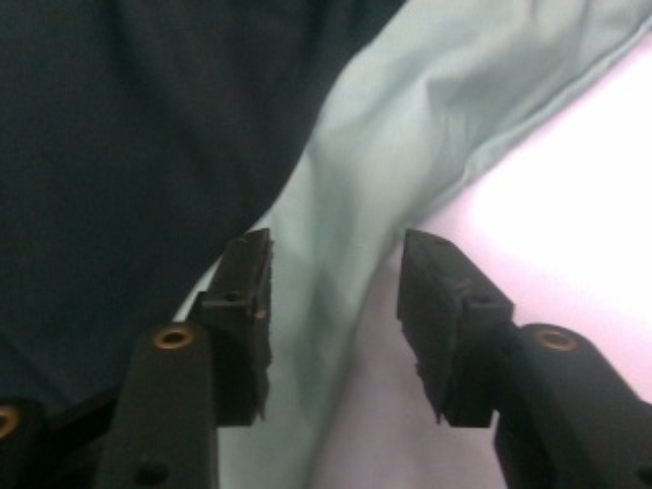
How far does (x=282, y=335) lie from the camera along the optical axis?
12.1 centimetres

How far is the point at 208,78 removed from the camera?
16.6cm

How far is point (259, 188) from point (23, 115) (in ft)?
0.321

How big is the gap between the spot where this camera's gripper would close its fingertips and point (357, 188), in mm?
30

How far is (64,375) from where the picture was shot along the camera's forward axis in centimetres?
13.3

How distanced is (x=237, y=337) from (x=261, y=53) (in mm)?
133

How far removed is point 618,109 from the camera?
0.171 m

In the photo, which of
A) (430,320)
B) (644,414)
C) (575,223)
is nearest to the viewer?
(644,414)

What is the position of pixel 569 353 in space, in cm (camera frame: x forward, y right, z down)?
(6.8, 3.6, 1.6)

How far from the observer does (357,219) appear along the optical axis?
0.405 ft

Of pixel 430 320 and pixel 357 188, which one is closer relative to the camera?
pixel 430 320

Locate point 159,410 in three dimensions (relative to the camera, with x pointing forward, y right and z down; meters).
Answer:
(0.053, -0.021, 0.021)

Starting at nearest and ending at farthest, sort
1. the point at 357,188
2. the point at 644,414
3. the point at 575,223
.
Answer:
1. the point at 644,414
2. the point at 357,188
3. the point at 575,223

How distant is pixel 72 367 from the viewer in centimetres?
13.6

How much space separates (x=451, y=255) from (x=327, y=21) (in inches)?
4.83

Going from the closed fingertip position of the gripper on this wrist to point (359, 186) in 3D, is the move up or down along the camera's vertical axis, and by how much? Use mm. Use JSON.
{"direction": "up", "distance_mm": 25}

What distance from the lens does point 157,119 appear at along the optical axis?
16.3 cm

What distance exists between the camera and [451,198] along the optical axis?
147 mm

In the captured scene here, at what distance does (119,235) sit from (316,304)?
80mm

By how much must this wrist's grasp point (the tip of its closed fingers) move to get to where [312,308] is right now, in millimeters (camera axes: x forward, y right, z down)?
(8, -4, 9)

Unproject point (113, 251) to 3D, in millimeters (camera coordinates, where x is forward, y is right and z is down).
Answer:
(151, -75, 3)

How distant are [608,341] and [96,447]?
0.465 ft

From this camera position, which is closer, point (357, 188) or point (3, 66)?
point (357, 188)

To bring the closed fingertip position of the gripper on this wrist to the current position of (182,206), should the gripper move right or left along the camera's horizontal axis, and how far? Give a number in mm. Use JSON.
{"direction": "left", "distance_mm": 52}

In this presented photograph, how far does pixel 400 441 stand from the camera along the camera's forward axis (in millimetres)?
129

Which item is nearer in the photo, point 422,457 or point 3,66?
point 422,457

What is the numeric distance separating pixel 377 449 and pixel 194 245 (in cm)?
8.8
